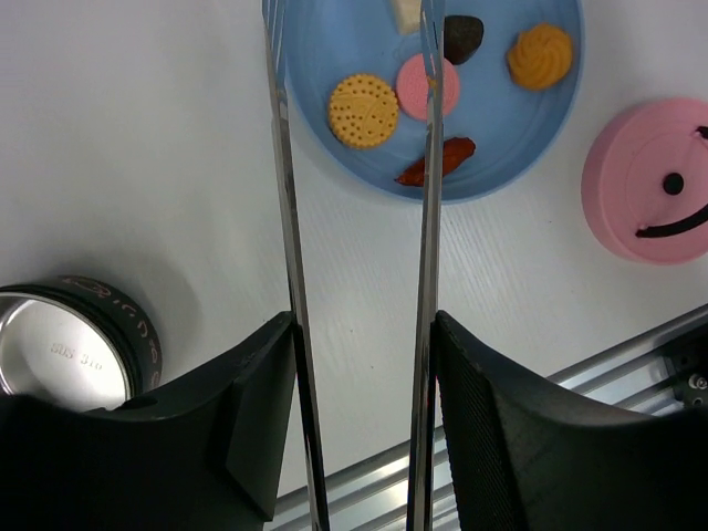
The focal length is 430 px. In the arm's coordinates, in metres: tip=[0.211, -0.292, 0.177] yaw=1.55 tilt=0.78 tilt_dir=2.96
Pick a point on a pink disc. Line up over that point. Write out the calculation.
Pink disc: pixel (412, 86)
Where the gripper would land: (331, 269)
Offset right in the picture ≈ 0.054 m
Offset up in the picture ≈ 0.123 m
Picture right, in the arm's axes = (cos(yaw), sin(yaw)) = (cos(1.55), sin(1.55)) = (0.021, 1.000)
Picture up, in the arm's axes = (-sin(yaw), cos(yaw)) = (-1.000, 0.021)
Move = offset right × picture right + offset up × picture up = 0.054 × (0.021, 1.000) + 0.123 × (-1.000, 0.021) = (-0.122, 0.057) m
Target = tip + move = (0.211, -0.292) + (-0.122, 0.057) = (0.089, -0.235) m
Distance to move = √((-0.122)² + 0.057²) = 0.135 m
Lined up before the move (within 0.02 m)? 0.135 ≥ 0.02, so no
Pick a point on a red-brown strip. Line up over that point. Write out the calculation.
Red-brown strip: pixel (456, 153)
Where the gripper would land: (331, 269)
Offset right in the picture ≈ 0.083 m
Offset up in the picture ≈ 0.079 m
Picture right, in the arm's axes = (cos(yaw), sin(yaw)) = (cos(1.55), sin(1.55)) = (0.021, 1.000)
Picture up, in the arm's axes = (-sin(yaw), cos(yaw)) = (-1.000, 0.021)
Move = offset right × picture right + offset up × picture up = 0.083 × (0.021, 1.000) + 0.079 × (-1.000, 0.021) = (-0.077, 0.085) m
Target = tip + move = (0.211, -0.292) + (-0.077, 0.085) = (0.134, -0.207) m
Distance to move = √((-0.077)² + 0.085²) = 0.115 m
Lined up before the move (within 0.02 m)? 0.115 ≥ 0.02, so no
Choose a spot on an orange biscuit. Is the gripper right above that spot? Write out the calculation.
Orange biscuit: pixel (363, 108)
Where the gripper would land: (331, 269)
Offset right in the picture ≈ 0.022 m
Offset up in the picture ≈ 0.107 m
Picture right, in the arm's axes = (cos(yaw), sin(yaw)) = (cos(1.55), sin(1.55)) = (0.021, 1.000)
Picture up, in the arm's axes = (-sin(yaw), cos(yaw)) = (-1.000, 0.021)
Move = offset right × picture right + offset up × picture up = 0.022 × (0.021, 1.000) + 0.107 × (-1.000, 0.021) = (-0.107, 0.024) m
Target = tip + move = (0.211, -0.292) + (-0.107, 0.024) = (0.104, -0.268) m
Distance to move = √((-0.107)² + 0.024²) = 0.110 m
Lined up (within 0.02 m)? 0.110 ≥ 0.02, so no
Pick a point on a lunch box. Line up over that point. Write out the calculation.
Lunch box: pixel (55, 354)
Where the gripper would land: (331, 269)
Offset right in the picture ≈ -0.189 m
Offset up in the picture ≈ -0.054 m
Picture right, in the arm's axes = (cos(yaw), sin(yaw)) = (cos(1.55), sin(1.55)) = (0.021, 1.000)
Picture up, in the arm's axes = (-sin(yaw), cos(yaw)) = (-1.000, 0.021)
Move = offset right × picture right + offset up × picture up = -0.189 × (0.021, 1.000) + (-0.054) × (-1.000, 0.021) = (0.050, -0.190) m
Target = tip + move = (0.211, -0.292) + (0.050, -0.190) = (0.261, -0.482) m
Distance to move = √(0.050² + (-0.190)²) = 0.196 m
Lined up before the move (within 0.02 m)? 0.196 ≥ 0.02, so no
